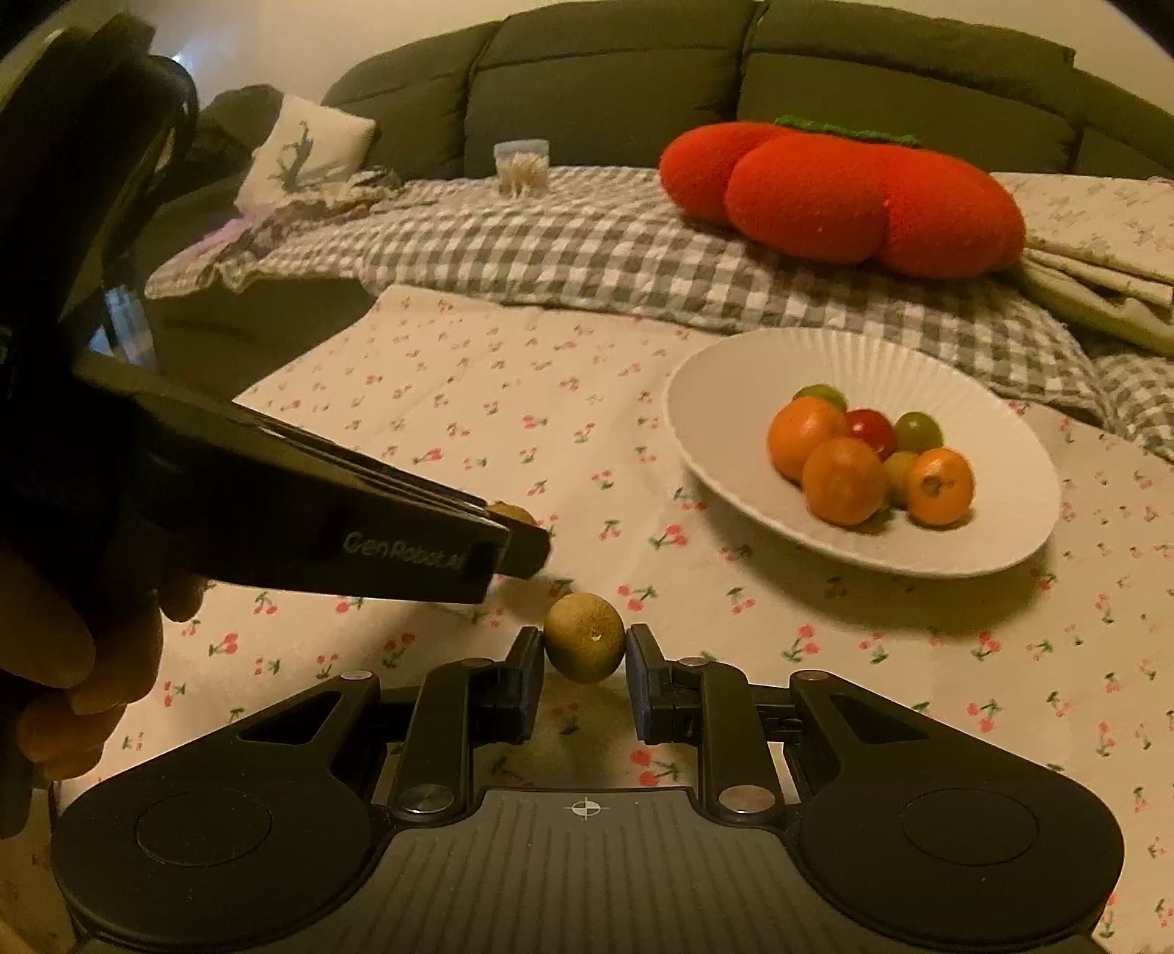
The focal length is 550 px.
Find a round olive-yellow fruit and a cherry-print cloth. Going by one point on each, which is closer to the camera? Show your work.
Round olive-yellow fruit: at (585, 627), depth ≈ 13.1 cm
Cherry-print cloth: at (1049, 657), depth ≈ 17.0 cm
Depths: 13.1 < 17.0
Answer: round olive-yellow fruit
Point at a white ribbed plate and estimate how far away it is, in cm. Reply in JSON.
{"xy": [723, 398], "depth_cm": 28.4}
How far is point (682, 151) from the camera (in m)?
0.399
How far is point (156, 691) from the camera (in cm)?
18.5
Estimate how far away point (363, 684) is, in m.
0.084
